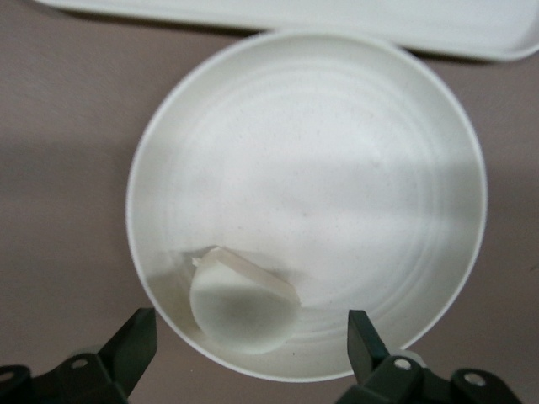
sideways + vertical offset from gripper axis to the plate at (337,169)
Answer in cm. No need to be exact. right: 5 centimeters / up: 8 centimeters
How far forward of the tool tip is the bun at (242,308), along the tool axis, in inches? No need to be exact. approx. 1 inch
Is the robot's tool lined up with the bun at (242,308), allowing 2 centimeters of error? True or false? true
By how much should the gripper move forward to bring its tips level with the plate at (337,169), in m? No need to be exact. approx. 0.04 meters
